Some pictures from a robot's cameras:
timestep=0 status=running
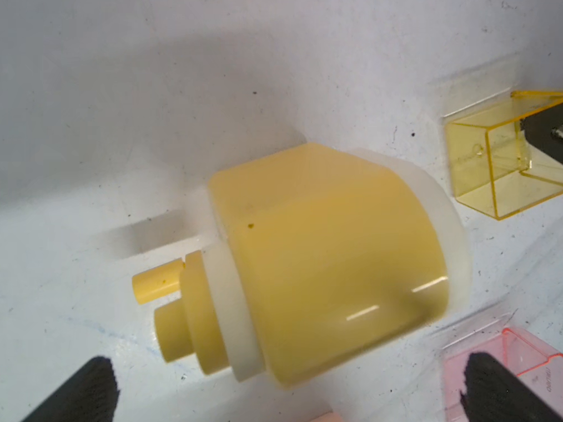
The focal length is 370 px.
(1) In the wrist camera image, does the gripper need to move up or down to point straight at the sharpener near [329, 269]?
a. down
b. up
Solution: b. up
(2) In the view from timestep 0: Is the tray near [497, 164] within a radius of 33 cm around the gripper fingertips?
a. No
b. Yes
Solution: b. Yes
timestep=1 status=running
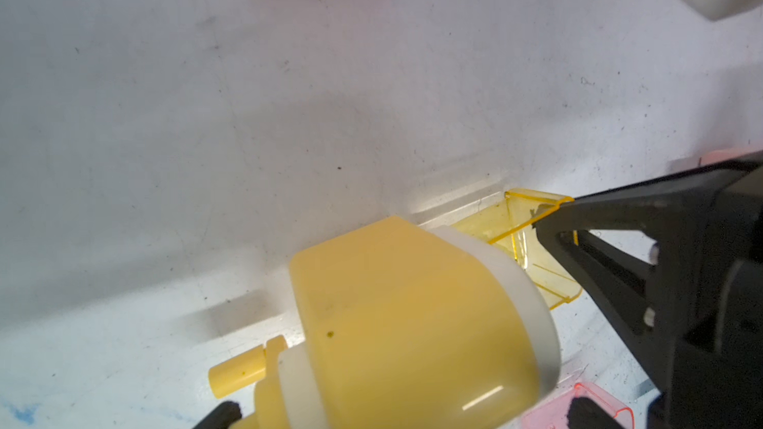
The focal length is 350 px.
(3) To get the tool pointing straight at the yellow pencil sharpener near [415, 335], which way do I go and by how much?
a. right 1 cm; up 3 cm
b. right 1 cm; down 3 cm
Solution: a. right 1 cm; up 3 cm
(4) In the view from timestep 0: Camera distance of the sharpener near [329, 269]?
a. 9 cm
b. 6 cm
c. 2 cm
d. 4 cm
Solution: a. 9 cm
